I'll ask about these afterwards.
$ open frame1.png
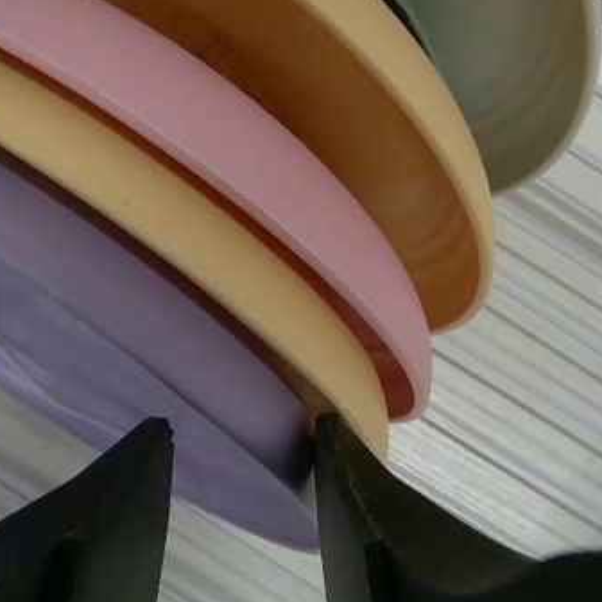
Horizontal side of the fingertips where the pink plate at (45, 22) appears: left
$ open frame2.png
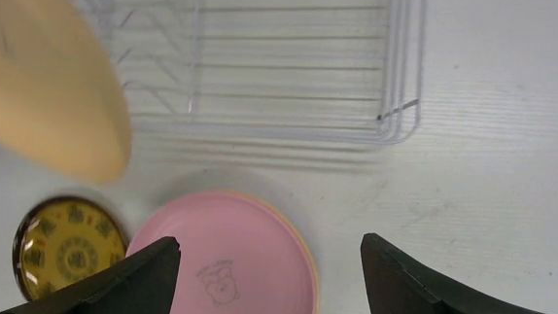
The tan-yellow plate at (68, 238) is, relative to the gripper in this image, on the left.
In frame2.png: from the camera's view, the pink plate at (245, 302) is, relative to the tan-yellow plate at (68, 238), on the right.
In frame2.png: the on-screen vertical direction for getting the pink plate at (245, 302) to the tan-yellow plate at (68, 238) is up
